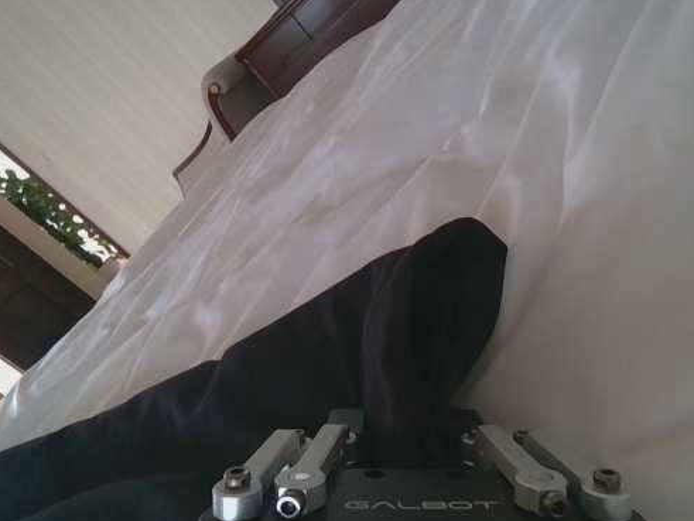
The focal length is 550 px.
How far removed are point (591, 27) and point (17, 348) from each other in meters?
5.13

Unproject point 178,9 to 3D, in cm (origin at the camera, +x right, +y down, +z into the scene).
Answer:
(-102.0, -153.0, 350.6)

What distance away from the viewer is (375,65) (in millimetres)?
816

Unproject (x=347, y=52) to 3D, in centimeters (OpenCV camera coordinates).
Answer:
(0.2, -45.6, 124.5)

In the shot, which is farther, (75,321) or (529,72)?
(75,321)

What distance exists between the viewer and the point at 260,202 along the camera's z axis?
24.35 inches

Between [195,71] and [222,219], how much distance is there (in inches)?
131.57

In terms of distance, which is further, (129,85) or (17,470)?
(129,85)

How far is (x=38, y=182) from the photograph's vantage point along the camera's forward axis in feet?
14.48

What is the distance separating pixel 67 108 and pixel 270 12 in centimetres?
166.4

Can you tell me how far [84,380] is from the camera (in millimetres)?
549

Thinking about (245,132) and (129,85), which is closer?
(245,132)

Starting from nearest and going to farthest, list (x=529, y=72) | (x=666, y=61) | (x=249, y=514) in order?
(x=249, y=514) → (x=666, y=61) → (x=529, y=72)

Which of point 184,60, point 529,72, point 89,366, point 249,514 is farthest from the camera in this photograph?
point 184,60

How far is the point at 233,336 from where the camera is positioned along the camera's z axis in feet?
1.24

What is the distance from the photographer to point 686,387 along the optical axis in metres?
0.14

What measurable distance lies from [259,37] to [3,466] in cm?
298.1

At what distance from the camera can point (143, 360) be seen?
1.526 feet

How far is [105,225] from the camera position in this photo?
4532mm

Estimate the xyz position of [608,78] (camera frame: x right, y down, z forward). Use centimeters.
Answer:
(12.0, -8.4, 25.2)

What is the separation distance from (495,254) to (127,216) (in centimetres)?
459.0

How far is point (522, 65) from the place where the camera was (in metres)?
0.38

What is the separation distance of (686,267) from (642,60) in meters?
0.12
